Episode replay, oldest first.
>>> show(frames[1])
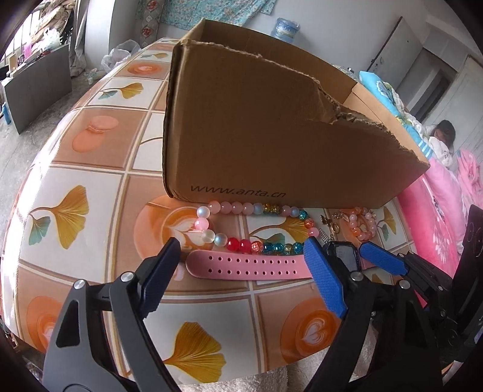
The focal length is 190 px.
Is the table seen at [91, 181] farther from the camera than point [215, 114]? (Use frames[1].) yes
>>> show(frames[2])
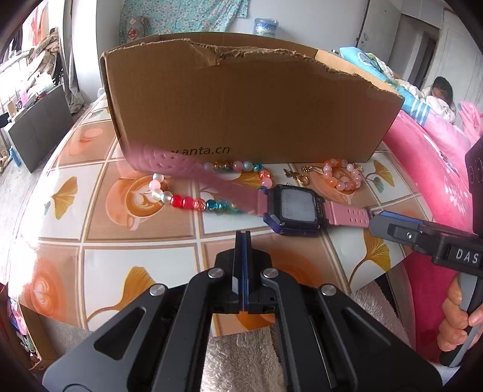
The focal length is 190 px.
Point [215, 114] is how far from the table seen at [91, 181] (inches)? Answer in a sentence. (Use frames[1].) The table seen at [91, 181] and point [215, 114] sit about 4.9 inches from each other.
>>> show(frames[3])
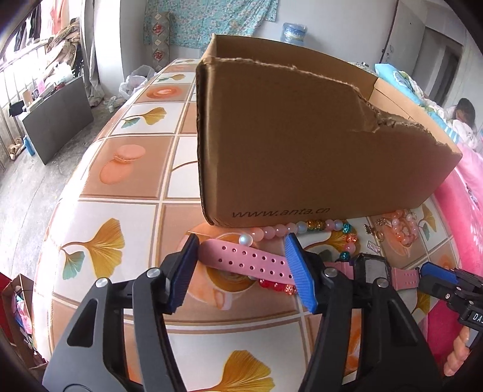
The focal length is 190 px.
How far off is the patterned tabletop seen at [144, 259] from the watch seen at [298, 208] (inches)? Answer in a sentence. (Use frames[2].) The actual distance between the watch seen at [298, 208] and the patterned tabletop seen at [144, 259] is close to 4.7 inches.
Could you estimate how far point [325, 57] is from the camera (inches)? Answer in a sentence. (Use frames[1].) The depth at point [325, 57] is 67.1 inches.
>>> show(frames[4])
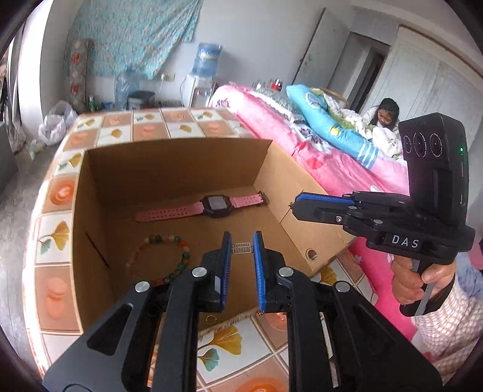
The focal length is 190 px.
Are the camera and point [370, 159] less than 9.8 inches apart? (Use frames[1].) yes
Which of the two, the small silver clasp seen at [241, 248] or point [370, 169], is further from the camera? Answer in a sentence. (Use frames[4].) Checking the small silver clasp seen at [241, 248] against point [370, 169], the farther from the camera turns out to be point [370, 169].
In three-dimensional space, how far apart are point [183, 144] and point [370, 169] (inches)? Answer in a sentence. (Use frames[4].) Taking depth into account, point [183, 144] and point [370, 169] are 28.4 inches apart.
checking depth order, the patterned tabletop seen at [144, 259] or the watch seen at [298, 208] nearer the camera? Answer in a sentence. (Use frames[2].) Comparing how far the patterned tabletop seen at [144, 259] and the watch seen at [298, 208] are from the camera, the nearer is the patterned tabletop.
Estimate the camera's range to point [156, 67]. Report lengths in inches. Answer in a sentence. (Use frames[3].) The range from the camera to point [156, 67] is 55.8 inches.
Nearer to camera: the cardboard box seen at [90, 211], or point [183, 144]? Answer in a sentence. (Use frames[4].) The nearer to the camera, of the cardboard box seen at [90, 211] and point [183, 144], is the cardboard box seen at [90, 211].
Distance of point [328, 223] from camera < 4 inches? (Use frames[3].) no
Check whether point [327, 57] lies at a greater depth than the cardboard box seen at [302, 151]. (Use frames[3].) yes
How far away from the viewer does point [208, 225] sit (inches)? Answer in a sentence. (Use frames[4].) The image puts point [208, 225] at a depth of 11.3 inches.
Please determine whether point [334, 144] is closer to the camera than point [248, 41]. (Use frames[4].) yes
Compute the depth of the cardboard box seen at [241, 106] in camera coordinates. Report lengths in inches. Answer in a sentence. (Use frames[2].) From where the picture was taken, the cardboard box seen at [241, 106] is about 5.0 inches away.
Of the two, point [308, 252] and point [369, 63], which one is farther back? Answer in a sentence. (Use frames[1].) Of the two, point [308, 252] and point [369, 63], the farther is point [369, 63].
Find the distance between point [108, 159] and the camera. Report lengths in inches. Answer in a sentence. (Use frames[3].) Along the camera's viewing axis, point [108, 159] is 6.5 inches out.
